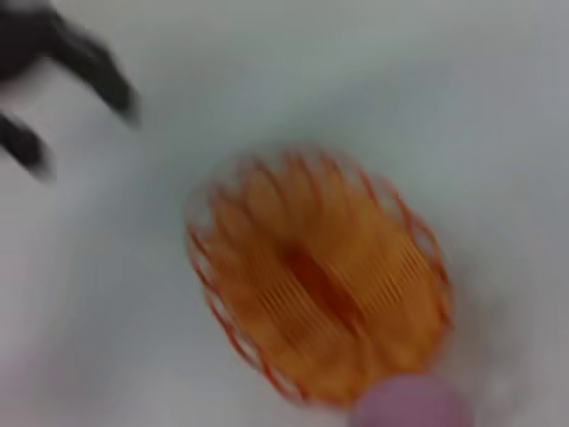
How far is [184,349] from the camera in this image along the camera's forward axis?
0.383 meters

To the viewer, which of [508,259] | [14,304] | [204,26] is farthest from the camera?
[204,26]

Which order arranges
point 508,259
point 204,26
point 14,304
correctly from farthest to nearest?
1. point 204,26
2. point 14,304
3. point 508,259

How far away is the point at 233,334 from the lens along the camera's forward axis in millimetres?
374

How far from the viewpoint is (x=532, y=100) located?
0.404 metres

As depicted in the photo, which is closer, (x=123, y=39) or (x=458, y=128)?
(x=458, y=128)

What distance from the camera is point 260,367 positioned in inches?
14.01

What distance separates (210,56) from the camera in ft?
1.795

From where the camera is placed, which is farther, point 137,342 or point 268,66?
point 268,66

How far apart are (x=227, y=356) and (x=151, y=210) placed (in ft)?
0.515

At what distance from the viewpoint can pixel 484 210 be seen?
0.370 m

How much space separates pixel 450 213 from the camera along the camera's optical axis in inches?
14.80

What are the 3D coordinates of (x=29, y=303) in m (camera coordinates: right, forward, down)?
(-0.216, 0.450, 0.074)

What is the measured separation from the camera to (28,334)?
0.433 metres

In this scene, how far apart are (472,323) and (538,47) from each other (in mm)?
235

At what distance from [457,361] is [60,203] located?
0.373 m

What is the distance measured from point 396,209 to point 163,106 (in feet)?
0.877

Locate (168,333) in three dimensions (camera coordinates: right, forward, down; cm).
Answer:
(-8.9, 39.5, 8.6)

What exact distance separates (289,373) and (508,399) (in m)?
0.125

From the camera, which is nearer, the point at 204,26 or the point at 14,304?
the point at 14,304

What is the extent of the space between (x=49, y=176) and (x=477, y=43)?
410 millimetres

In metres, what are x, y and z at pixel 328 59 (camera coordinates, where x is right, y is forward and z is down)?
(0.035, 0.494, -0.142)

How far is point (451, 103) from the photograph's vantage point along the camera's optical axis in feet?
1.395
